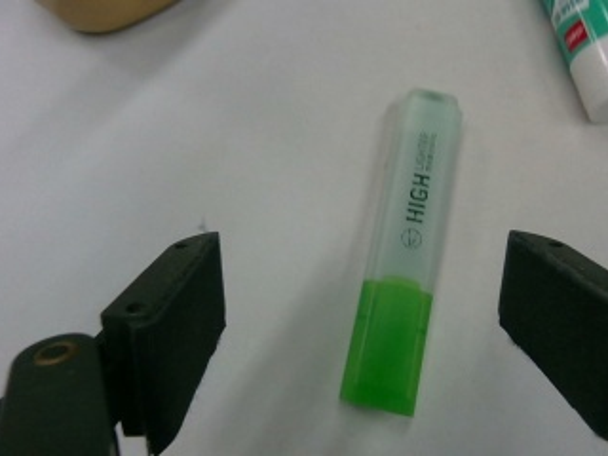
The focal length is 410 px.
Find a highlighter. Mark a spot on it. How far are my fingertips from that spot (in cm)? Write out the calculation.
Where the fingertips would meet: pixel (368, 251), depth ≈ 11.2 cm
Highlighter: pixel (403, 276), depth ≈ 13.6 cm
Forward = object depth − fingertip depth = 13.6 − 11.2 = 2.4 cm
Right of the fingertips ≈ 1.4 cm
Down from the fingertips ≈ 1.0 cm
Total distance = √(forward² + right² + down²) = √(2.4² + 1.4² + 1.0²) = 3.0 cm
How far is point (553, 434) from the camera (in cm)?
13.4
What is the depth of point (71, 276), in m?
0.148
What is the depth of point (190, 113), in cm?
17.3
